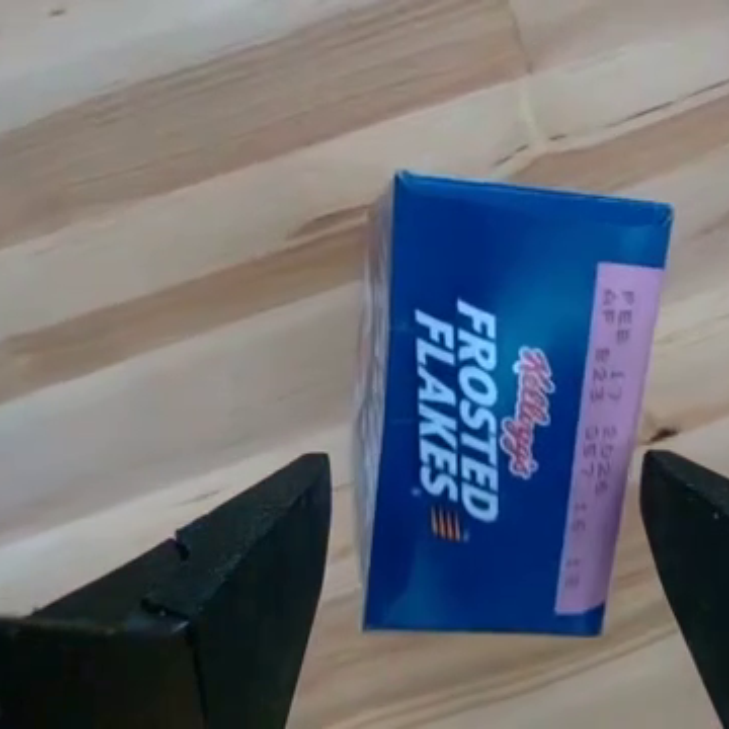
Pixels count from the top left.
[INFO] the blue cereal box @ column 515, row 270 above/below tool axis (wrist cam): 0.035 m up.
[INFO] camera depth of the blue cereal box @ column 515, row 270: 0.094 m.
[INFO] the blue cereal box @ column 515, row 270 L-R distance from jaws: 0.001 m right.
